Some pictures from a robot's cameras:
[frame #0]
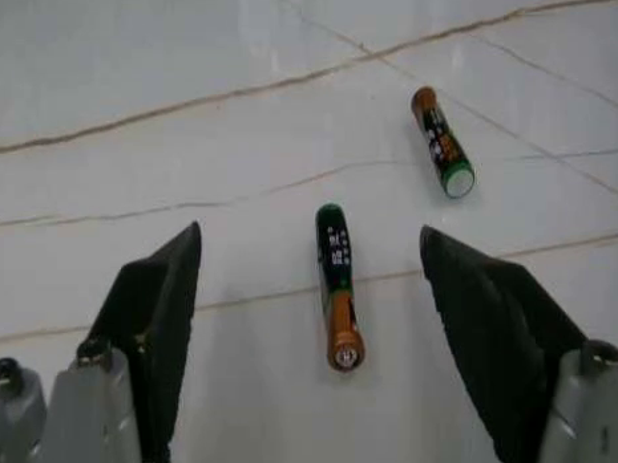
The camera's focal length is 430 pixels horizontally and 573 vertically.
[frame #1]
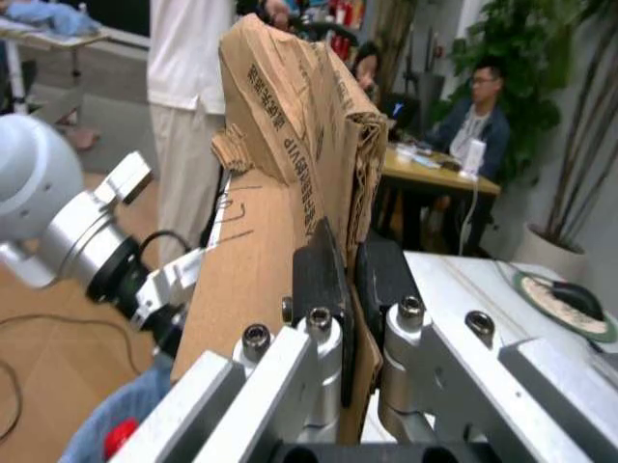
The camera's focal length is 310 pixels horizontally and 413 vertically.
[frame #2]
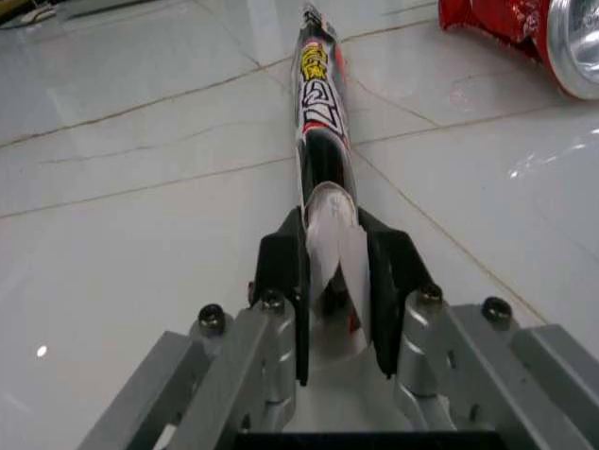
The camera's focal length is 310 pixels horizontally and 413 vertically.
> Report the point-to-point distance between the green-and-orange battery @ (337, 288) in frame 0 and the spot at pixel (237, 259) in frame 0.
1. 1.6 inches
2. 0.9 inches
1
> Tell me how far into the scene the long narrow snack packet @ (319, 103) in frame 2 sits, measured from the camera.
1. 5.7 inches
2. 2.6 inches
1
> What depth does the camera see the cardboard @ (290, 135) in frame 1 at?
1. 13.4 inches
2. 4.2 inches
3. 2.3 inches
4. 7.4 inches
4
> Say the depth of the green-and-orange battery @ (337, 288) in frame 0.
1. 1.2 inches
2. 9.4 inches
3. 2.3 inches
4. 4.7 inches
4
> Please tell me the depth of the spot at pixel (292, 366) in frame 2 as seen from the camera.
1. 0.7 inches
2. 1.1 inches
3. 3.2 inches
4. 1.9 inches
3
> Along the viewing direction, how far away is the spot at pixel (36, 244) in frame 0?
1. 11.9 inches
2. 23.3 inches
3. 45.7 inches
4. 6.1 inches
4
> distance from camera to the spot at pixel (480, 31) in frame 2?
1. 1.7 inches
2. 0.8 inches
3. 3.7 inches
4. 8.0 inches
4
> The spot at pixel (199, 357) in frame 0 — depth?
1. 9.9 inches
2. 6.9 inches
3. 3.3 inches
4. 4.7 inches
4
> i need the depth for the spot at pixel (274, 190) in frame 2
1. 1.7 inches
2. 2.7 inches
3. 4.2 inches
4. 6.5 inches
4
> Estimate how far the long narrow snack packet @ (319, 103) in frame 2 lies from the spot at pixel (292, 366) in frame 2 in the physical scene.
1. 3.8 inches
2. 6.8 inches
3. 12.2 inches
1
